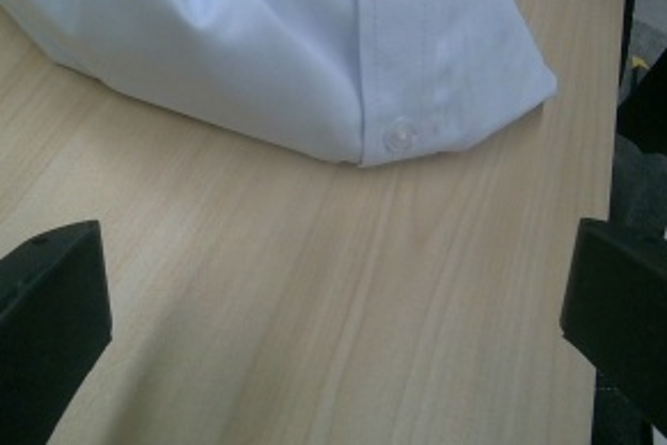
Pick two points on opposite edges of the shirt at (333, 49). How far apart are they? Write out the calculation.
Actual size: about 17.2 cm
Edge pixels: (42, 49), (537, 49)
Size in pixels = 537 - 42 = 495 px
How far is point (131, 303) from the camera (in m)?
0.141
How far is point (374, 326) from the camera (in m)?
0.155
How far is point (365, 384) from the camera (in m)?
0.147
